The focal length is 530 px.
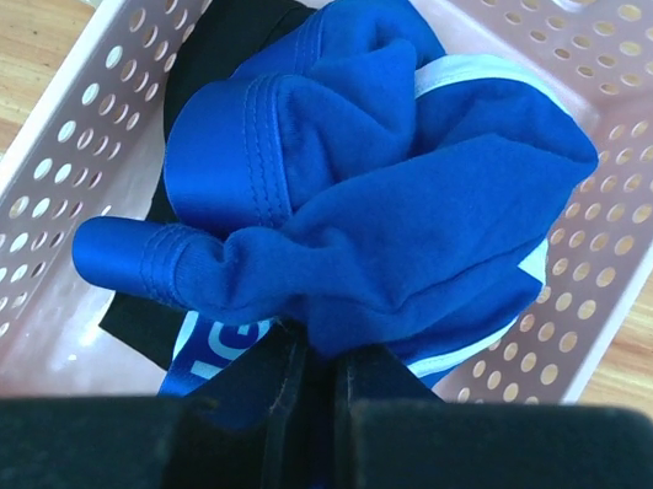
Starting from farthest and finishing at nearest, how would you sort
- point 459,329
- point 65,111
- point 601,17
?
point 601,17 > point 65,111 > point 459,329

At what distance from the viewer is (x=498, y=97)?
12.2 centimetres

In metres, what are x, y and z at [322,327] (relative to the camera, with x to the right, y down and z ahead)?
(-0.001, 0.016, 0.102)

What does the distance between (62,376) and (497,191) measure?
226mm

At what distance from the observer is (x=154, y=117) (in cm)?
24.4

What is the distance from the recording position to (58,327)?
0.250m

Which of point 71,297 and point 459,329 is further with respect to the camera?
point 71,297

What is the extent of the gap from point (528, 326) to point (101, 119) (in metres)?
0.197

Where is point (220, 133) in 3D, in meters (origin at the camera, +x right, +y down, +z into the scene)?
(-0.023, -0.024, 0.115)

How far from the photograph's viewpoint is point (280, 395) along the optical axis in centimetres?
7.9

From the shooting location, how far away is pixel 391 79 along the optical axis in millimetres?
120

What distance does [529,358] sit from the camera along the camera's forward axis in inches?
8.72

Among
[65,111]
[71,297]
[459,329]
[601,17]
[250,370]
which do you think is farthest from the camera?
[71,297]

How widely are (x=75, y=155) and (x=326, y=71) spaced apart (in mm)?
119

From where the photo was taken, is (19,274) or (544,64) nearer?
(19,274)

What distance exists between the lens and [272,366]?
0.303 feet

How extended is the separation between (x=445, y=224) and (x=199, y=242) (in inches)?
1.93

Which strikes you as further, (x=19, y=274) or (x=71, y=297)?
(x=71, y=297)

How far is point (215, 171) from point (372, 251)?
0.038 metres

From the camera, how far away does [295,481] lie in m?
0.075

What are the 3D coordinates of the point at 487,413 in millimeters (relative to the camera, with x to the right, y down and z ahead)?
(10, 11, 33)

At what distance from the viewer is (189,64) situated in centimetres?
22.2

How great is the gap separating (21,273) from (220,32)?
12.6 cm
